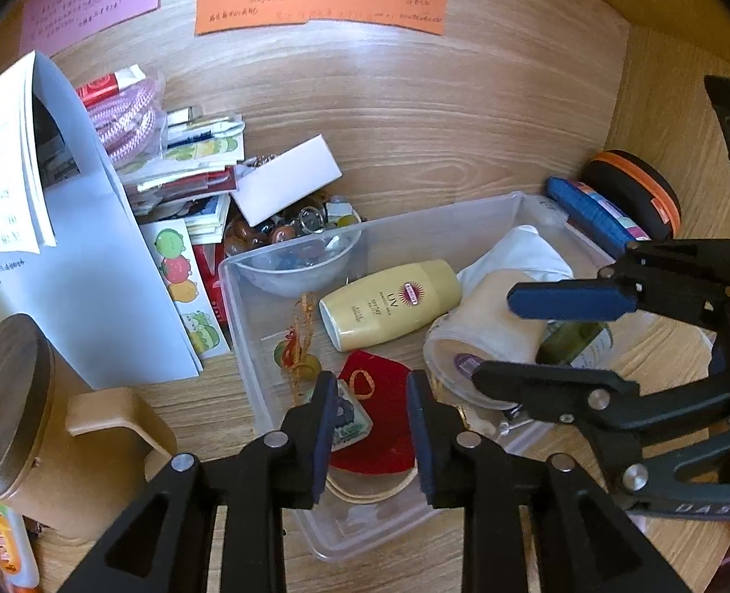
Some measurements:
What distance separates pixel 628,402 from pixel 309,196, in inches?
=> About 9.3 inches apart.
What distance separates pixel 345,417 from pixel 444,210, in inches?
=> About 6.3 inches apart.
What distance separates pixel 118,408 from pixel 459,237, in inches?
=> About 9.9 inches apart.
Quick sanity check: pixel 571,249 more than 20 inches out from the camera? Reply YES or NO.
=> NO
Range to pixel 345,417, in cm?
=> It's 16.1 centimetres away.
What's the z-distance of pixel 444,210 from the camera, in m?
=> It's 0.223 metres away.
